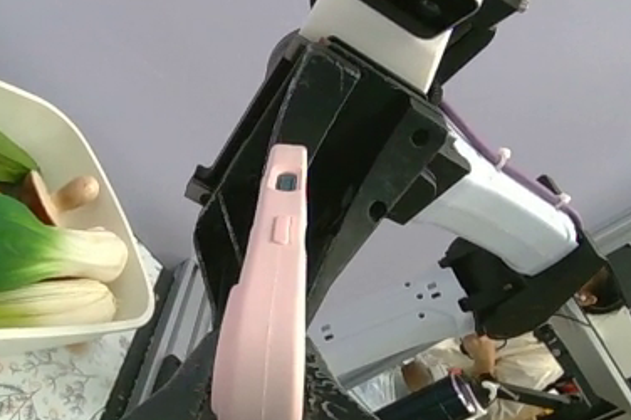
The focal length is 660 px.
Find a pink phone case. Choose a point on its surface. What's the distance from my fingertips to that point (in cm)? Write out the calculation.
Where the fingertips would meet: pixel (254, 348), depth ≈ 14.9 cm
Pink phone case: pixel (257, 378), depth ≈ 9.4 cm
Ahead = object depth - fingertip depth = 9.4 - 14.9 = -5.5 cm
Right of the fingertips ≈ 0.1 cm
Down from the fingertips ≈ -0.3 cm
Straight-line distance = √(ahead² + right² + down²) = √((-5.5)² + 0.1² + (-0.3)²) = 5.5 cm
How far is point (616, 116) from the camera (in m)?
0.799
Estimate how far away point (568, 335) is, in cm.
115.3
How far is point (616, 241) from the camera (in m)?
0.868
